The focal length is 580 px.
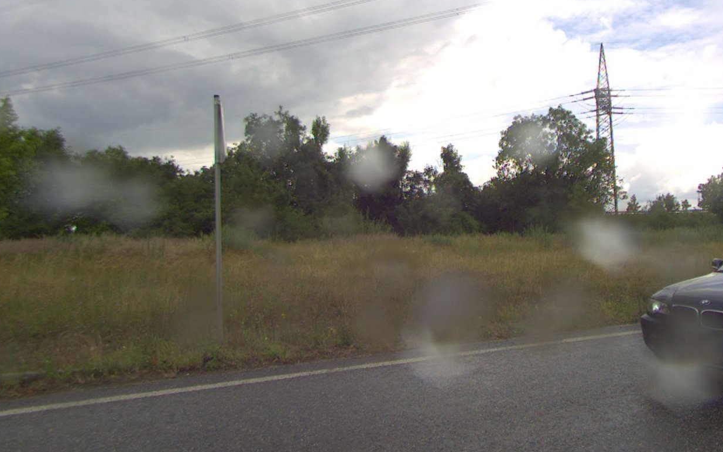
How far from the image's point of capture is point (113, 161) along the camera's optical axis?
43.1 metres

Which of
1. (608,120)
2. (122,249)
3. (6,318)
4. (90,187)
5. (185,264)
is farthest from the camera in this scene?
(608,120)

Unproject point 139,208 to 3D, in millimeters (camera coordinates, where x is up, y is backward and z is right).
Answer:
(965, -32926, -12321)

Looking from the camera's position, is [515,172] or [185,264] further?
[515,172]

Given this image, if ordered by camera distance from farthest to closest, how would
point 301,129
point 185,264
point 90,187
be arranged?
point 301,129, point 90,187, point 185,264

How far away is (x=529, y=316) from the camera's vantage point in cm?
881

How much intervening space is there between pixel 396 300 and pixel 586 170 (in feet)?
158

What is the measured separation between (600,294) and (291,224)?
2769cm

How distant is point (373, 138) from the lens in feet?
166

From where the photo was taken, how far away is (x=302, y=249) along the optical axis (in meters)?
24.7

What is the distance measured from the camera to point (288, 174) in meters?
42.4

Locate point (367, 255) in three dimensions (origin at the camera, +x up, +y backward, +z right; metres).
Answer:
(-1.09, -22.21, 0.27)

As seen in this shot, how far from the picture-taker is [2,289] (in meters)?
11.2

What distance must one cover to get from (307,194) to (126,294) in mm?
32533

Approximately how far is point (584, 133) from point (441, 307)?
51392 millimetres

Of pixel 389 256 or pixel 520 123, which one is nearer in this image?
pixel 389 256

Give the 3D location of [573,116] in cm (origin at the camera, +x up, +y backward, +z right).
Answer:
(1069, -5690, 2146)

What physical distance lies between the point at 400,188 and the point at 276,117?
13134 mm

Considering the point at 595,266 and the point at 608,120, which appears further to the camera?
the point at 608,120

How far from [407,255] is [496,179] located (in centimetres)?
3852

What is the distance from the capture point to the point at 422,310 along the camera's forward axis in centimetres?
982

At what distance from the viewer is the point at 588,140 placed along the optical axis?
53.0 m

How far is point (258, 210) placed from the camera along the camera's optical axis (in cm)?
3623
